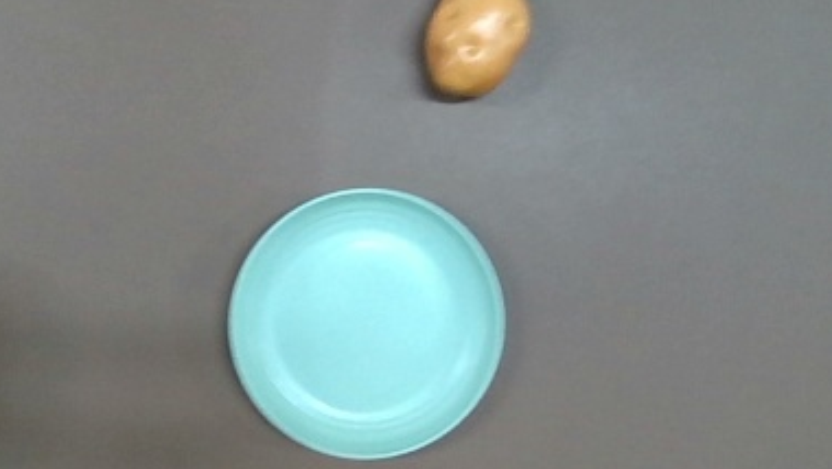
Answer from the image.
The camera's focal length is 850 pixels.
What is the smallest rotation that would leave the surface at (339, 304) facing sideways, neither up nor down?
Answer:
Roughly 89 degrees
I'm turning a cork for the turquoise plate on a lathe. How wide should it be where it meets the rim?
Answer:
Roughly 18.6 cm
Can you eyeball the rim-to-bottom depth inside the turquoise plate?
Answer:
Roughly 1.6 cm
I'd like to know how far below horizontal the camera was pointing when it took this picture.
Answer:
Roughly 85 degrees
